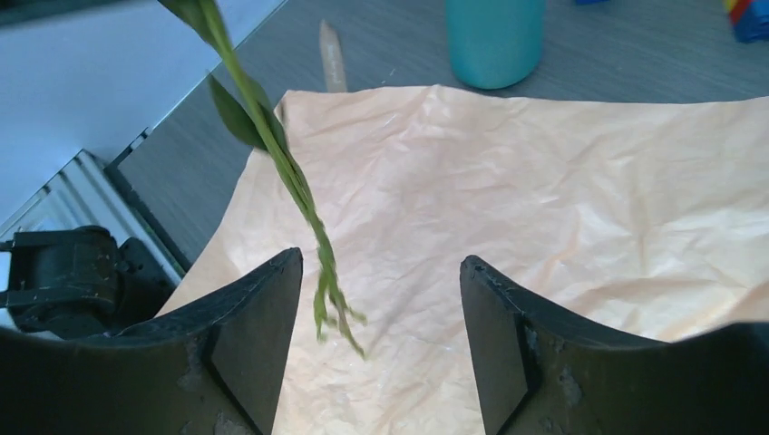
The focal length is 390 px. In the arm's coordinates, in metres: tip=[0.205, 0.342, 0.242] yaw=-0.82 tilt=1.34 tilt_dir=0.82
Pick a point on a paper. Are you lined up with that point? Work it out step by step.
Paper: at (604, 197)
Where the gripper would land, going straight down: (454, 343)
Gap right in the image: about 0.145 m
Gap up in the image: about 0.120 m
Image right, in the arm's axes = (cos(yaw), sin(yaw)) = (cos(-0.82), sin(-0.82)) = (0.682, -0.731)
Image up, in the arm's axes = (-sin(yaw), cos(yaw)) = (0.731, 0.682)
Move = gap right * image right + gap up * image up = 0.145 * (0.682, -0.731) + 0.120 * (0.731, 0.682) = (0.187, -0.024) m
New position = tip + move = (0.205, 0.342) + (0.187, -0.024) = (0.392, 0.318) m
Length of the move = sqrt(0.187^2 + (-0.024)^2) = 0.189 m
Lined up (within 0.02 m)? 0.189 >= 0.02, so no
